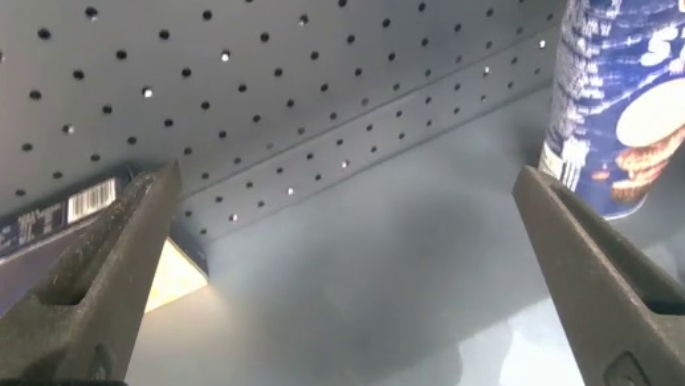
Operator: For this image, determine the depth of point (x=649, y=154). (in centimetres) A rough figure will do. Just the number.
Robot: 26
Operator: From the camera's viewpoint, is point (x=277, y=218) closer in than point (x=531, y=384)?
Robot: no
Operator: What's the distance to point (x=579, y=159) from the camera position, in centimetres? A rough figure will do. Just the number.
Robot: 26
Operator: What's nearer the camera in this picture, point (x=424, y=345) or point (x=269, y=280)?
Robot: point (x=424, y=345)
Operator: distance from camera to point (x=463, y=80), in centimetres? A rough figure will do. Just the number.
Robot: 33
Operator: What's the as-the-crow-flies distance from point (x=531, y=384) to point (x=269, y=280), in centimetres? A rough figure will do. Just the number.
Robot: 18
